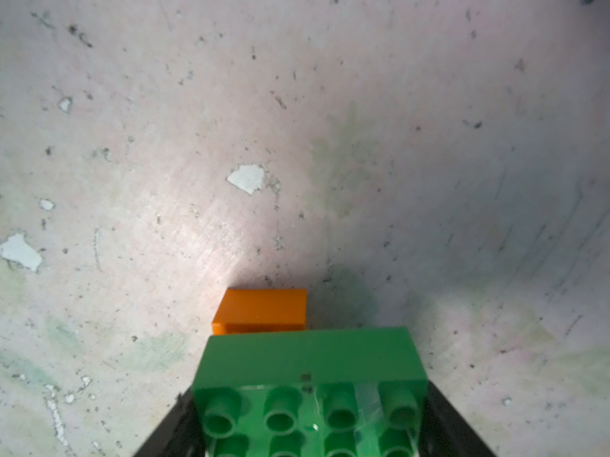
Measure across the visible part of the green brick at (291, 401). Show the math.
Real size ≈ 6.1 cm
Opposite edges: (197, 405), (424, 397)
Size in the image = sqrt((424 - 197)^2 + (405 - 397)^2) = 227 px
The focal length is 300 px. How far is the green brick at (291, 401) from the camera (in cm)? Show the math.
Depth = focal length * real size / size in the image = 300 * 6.1 / 227 = 8.1 cm
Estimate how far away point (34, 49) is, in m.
0.093
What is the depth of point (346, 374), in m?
0.081
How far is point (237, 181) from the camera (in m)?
0.106
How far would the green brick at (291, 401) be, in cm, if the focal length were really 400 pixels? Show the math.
Depth = focal length * real size / size in the image = 400 * 6.1 / 227 = 10.7 cm
